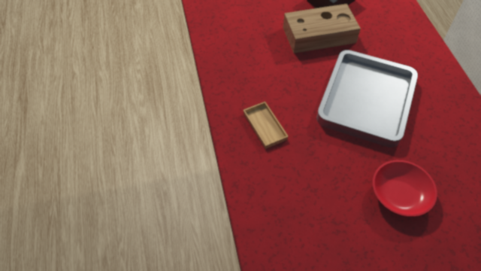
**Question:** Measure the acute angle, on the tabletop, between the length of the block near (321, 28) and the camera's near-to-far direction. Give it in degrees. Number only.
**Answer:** 76

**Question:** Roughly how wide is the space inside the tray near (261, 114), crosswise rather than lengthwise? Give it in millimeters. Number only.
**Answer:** 41

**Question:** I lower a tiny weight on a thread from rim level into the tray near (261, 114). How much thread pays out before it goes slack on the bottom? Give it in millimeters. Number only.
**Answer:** 8

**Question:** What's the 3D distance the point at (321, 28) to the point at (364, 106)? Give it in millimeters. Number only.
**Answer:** 187

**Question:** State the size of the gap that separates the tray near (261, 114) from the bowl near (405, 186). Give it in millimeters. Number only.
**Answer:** 157

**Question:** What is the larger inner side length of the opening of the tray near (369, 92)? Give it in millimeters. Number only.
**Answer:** 166

